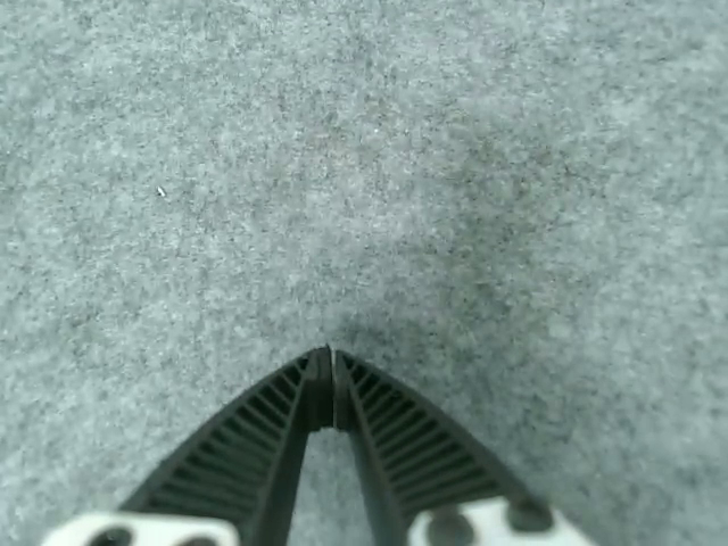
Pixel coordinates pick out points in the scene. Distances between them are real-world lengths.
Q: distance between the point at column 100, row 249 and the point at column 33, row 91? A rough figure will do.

3 inches.

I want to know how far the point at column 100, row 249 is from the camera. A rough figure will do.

7 inches.

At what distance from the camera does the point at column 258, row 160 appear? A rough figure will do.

7 inches.

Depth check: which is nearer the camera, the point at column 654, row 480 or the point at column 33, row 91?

The point at column 654, row 480.

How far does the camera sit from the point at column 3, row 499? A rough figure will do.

6 inches.

